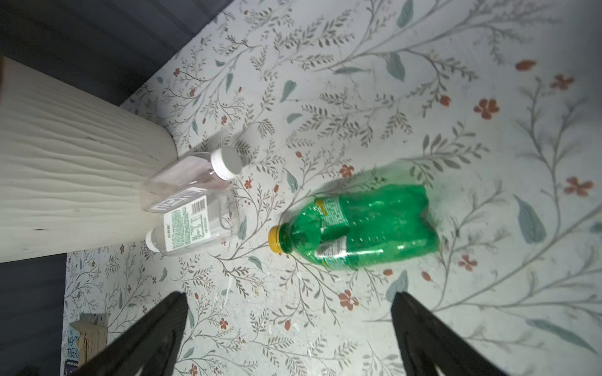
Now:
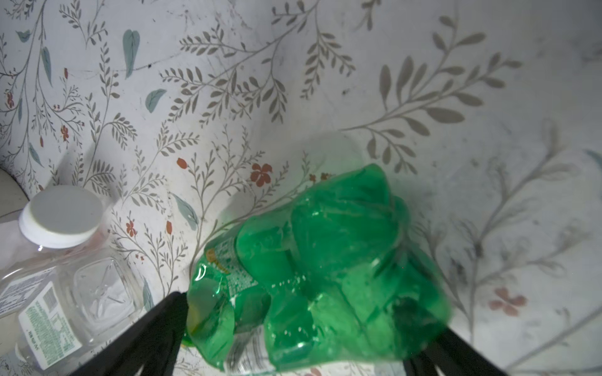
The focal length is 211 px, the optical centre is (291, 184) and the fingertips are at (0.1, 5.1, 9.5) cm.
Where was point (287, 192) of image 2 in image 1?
[359, 183]
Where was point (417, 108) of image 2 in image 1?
[439, 157]
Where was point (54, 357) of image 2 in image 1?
[180, 244]
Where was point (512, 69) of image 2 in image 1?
[485, 151]
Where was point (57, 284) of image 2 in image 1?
[208, 198]
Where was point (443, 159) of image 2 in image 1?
[447, 184]
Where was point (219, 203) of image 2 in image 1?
[315, 181]
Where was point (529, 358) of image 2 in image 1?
[474, 296]
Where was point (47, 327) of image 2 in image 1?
[183, 224]
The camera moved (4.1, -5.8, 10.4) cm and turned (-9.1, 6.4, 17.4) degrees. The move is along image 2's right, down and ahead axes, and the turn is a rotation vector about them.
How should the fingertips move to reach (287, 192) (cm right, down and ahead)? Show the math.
Same point in image 1: (359, 183)
Lens distortion: small
With the camera's turn undone = (359, 183) rotated by (9.1, -6.4, -17.4) degrees = (327, 133)
Parallax in y = 133 - 192 = -59 px
Pixels from centre = 133 - 184 = -51 px
Depth = (focal length * move down - pixels from centre * move ahead) / parallax = (211 * (-5.8) - (-51) * 10.4) / (-59) = (-1223.8 - (-530.4)) / (-59) = -693.4 / (-59) = 11.8 cm
Right of the camera = (x - centre x) * depth / focal length = (287 - 291) * 11.8 / 211 = -0.2 cm
Down from the camera = (y - centre y) * depth / focal length = (192 - 184) * 11.8 / 211 = 0.4 cm
From the fingertips = (right, down, depth) - fingertips = (-0.2, 0.4, 11.8) - (0.1, 5.1, 9.5) = (-0.3, -4.7, 2.3) cm
Between the fingers? no
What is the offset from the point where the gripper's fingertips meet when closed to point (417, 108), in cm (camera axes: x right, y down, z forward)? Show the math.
Same point in image 1: (439, 157)
Lens distortion: small, but non-square pixels can throw off triangulation
Estimated depth: about 9.3 cm
Right of the camera: about 5.6 cm
Down from the camera: about -3.1 cm
From the fingertips = (right, down, depth) - fingertips = (5.6, -3.1, 9.3) - (0.1, 5.1, 9.5) = (5.5, -8.2, -0.2) cm
Between the fingers? no
